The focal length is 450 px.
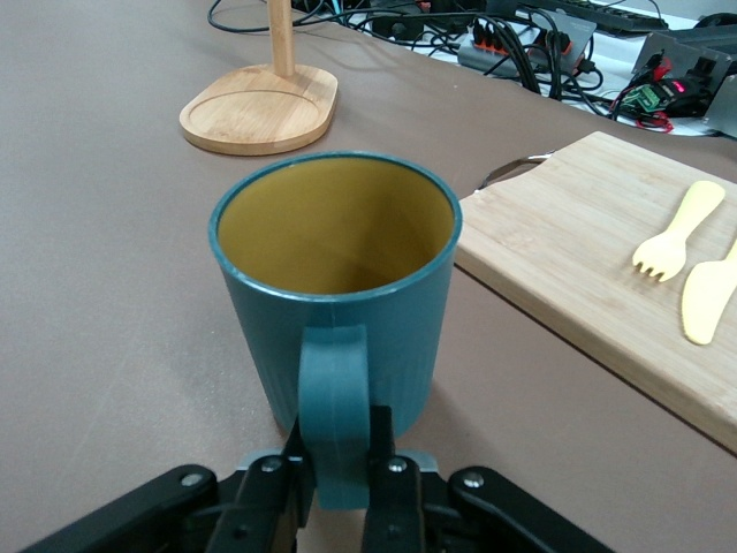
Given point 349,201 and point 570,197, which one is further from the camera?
point 570,197

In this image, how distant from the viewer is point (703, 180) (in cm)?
35.3

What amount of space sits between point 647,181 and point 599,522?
10.82 inches

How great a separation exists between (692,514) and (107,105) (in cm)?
54.7

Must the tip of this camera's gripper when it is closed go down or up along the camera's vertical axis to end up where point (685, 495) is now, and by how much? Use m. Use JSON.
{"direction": "down", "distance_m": 0.026}

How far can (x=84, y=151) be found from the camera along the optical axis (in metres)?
0.372

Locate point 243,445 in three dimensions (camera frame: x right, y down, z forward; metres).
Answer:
(-0.055, 0.070, 0.191)

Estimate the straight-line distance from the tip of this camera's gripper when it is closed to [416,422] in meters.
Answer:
0.049

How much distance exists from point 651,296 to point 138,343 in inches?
10.93

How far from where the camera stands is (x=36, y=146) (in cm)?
37.5

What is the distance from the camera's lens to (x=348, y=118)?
448 mm

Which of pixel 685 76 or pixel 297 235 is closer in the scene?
pixel 297 235

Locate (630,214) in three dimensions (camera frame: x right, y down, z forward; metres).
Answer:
(0.180, -0.046, 0.309)

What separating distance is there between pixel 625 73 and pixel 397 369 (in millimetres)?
695

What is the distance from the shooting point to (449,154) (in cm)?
39.8

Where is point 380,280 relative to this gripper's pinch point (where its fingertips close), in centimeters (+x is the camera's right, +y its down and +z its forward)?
(1.4, -6.3, 4.1)

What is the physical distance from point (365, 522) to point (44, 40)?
2.458ft

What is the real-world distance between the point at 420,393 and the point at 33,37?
728mm

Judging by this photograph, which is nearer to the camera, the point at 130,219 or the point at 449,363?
the point at 449,363

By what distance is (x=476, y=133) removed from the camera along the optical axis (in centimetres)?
43.6

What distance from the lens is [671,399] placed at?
0.687ft

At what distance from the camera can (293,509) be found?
11.2 cm

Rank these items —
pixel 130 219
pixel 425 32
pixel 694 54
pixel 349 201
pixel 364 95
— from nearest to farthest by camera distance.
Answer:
pixel 349 201 < pixel 130 219 < pixel 364 95 < pixel 694 54 < pixel 425 32

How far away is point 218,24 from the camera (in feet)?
2.225

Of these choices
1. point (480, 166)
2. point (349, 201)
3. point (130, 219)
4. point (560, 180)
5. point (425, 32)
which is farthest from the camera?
point (425, 32)

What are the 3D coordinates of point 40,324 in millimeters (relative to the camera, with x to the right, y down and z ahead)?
(-175, 23, 234)

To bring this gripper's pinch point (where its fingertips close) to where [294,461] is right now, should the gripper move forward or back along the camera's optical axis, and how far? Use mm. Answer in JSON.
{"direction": "back", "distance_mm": 40}
